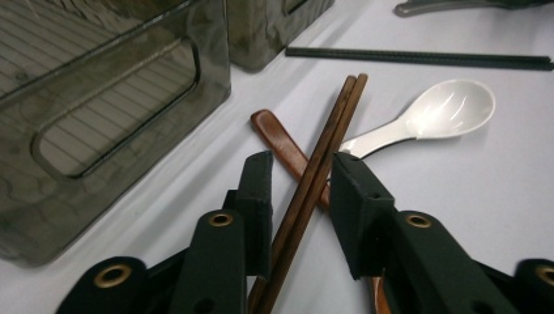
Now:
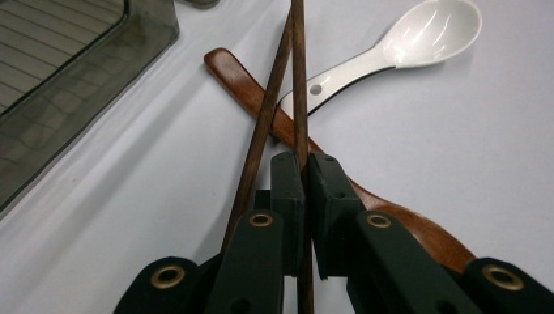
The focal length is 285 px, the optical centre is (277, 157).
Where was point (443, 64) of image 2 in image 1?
[459, 139]
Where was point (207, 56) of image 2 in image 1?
[253, 116]
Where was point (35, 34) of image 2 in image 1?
[115, 86]
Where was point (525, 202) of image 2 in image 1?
hidden
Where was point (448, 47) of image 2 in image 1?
[465, 124]
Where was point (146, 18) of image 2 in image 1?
[209, 83]
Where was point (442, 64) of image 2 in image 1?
[458, 138]
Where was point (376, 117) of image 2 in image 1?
[397, 181]
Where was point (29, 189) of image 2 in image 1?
[99, 217]
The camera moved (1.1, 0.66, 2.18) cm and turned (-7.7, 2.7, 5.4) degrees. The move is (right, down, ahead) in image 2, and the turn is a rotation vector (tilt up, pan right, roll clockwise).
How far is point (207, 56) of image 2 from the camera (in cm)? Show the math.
Same point in image 1: (253, 116)
Lens distortion: small
With the camera's turn undone = (253, 116) rotated by (7.7, -2.7, -5.4) degrees = (233, 79)
Parallax in x = 233 - 207 = 26 px
Pixels from centre = 233 - 277 = -44 px
Depth = (focal length * move right - pixels from centre * move ahead) / parallax = (285 * 1.1 - (-44) * 2.18) / 26 = (313.5 - (-95.92)) / 26 = 409.42 / 26 = 15.7 cm
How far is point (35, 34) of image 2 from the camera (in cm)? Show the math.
Same point in image 1: (115, 86)
Lens distortion: small
With the camera's turn undone = (115, 86) rotated by (7.7, -2.7, -5.4) degrees = (81, 59)
Parallax in x = 81 - 35 = 46 px
Pixels from centre = 81 - 277 = -196 px
Depth = (focal length * move right - pixels from centre * move ahead) / parallax = (285 * 1.1 - (-196) * 2.18) / 46 = (313.5 - (-427.28)) / 46 = 740.78 / 46 = 16.1 cm
